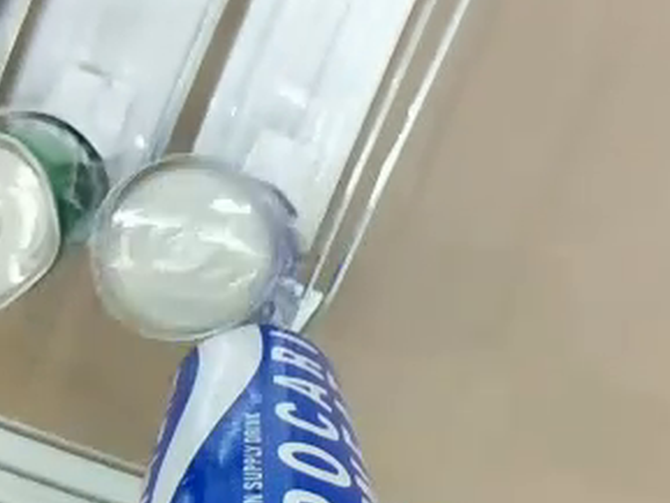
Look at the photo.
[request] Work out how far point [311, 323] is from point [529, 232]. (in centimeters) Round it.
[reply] 11 centimeters
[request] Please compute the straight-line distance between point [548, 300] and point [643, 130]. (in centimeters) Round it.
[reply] 10 centimeters
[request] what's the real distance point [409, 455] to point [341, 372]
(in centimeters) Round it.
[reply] 6 centimeters
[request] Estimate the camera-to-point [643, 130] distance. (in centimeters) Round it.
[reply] 39 centimeters
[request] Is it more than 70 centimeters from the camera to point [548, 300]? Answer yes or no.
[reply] no
